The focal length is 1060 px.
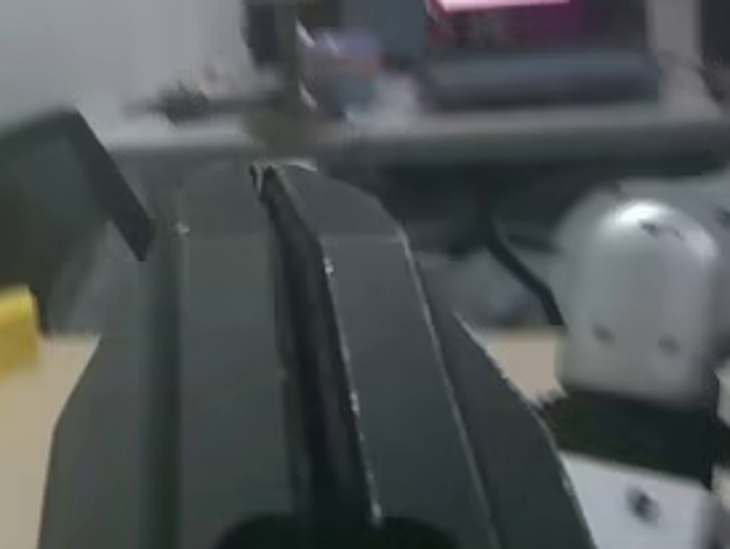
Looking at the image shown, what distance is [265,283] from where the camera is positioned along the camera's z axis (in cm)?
7.4

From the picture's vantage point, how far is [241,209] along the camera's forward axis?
82 millimetres

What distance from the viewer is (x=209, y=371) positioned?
67 millimetres

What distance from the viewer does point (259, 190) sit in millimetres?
87

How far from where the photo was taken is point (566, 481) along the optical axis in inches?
2.72

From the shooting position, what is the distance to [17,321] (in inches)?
31.81

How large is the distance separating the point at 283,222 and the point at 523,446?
0.025m

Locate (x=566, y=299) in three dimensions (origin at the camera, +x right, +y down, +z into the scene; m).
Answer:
(0.061, 0.007, 0.346)

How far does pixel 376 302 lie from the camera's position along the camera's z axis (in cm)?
7.3

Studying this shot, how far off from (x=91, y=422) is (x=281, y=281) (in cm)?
1.7

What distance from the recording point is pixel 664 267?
1.100ft

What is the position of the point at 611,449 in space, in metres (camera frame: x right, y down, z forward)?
(0.072, 0.051, 0.339)

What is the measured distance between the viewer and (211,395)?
66 mm

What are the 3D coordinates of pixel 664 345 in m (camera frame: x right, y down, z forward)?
(0.087, 0.020, 0.333)
